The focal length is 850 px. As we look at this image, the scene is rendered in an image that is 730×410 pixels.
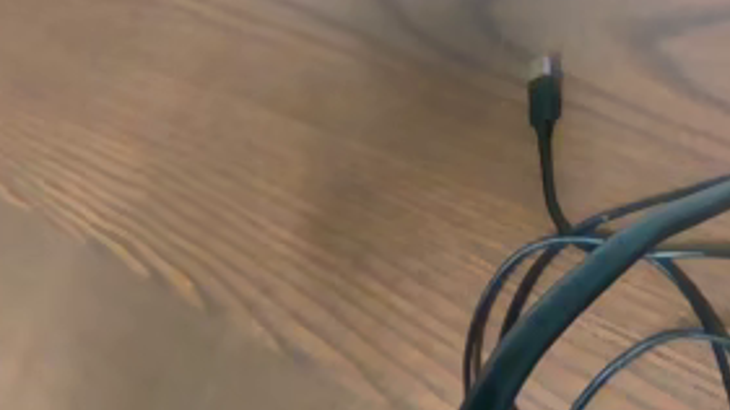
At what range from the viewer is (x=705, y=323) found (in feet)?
1.298

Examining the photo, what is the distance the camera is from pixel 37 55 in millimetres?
779

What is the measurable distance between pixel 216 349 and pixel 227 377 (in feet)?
0.074

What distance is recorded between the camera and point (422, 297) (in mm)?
483

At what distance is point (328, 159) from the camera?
0.558m

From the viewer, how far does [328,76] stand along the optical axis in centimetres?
58.5

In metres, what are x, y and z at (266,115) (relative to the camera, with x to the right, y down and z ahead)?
(-0.067, -0.061, 0.602)

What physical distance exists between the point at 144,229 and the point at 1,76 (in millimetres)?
276

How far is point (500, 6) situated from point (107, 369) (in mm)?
360

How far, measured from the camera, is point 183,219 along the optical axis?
0.607 metres

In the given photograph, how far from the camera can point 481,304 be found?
1.504ft

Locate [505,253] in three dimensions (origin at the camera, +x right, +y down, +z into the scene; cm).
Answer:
(7.9, 2.7, 46.6)

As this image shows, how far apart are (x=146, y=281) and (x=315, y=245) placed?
143 millimetres

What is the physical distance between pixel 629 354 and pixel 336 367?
0.570 ft

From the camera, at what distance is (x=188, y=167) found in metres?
0.624

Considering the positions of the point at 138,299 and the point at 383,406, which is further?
the point at 138,299

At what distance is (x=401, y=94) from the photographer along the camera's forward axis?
54.5cm

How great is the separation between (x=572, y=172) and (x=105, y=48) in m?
0.438

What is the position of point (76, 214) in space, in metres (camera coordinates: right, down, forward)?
(-0.223, 0.009, 0.670)
